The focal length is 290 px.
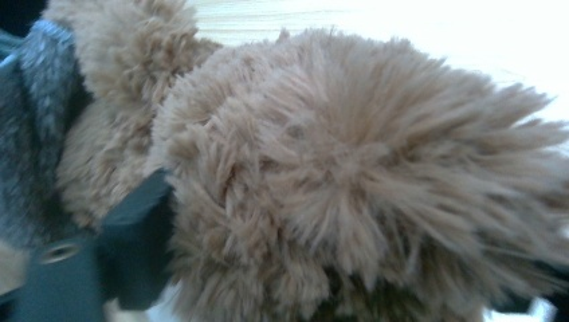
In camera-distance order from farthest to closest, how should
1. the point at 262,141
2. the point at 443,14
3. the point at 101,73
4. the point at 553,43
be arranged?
1. the point at 443,14
2. the point at 553,43
3. the point at 101,73
4. the point at 262,141

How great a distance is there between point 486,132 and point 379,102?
0.027m

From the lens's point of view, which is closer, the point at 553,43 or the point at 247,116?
the point at 247,116

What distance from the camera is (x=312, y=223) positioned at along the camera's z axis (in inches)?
2.79

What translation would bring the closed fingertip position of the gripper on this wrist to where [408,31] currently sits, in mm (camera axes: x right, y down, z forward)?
(103, -125, 147)

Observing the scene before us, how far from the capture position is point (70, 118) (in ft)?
0.483

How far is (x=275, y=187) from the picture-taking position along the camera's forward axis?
75 mm

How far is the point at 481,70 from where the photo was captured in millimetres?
206

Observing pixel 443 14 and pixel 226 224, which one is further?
pixel 443 14

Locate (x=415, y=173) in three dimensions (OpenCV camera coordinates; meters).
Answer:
(0.032, 0.003, 0.070)

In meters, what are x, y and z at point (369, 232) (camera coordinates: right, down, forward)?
(0.020, 0.017, 0.068)

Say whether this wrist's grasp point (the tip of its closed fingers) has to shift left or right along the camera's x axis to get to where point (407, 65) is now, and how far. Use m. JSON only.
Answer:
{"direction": "right", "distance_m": 0.022}

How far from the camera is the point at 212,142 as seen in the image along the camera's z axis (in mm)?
80

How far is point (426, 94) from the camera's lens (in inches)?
2.84

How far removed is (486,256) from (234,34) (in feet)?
1.248

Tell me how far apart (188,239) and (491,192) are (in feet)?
0.251

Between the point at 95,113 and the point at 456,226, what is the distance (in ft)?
0.514

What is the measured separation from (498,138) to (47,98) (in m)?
0.180

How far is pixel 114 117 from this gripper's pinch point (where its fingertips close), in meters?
0.096

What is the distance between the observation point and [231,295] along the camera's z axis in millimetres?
74

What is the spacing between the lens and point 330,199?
0.233ft

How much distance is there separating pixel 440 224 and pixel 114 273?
0.260ft

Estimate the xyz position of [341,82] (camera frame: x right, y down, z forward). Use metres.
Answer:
(0.015, -0.020, 0.074)

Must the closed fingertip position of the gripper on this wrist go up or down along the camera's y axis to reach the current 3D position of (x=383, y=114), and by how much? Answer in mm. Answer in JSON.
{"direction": "up", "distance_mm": 20}

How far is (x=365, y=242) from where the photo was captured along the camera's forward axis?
6.7 cm

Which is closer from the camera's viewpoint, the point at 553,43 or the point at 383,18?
the point at 553,43

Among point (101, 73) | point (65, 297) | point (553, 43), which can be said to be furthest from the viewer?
point (553, 43)
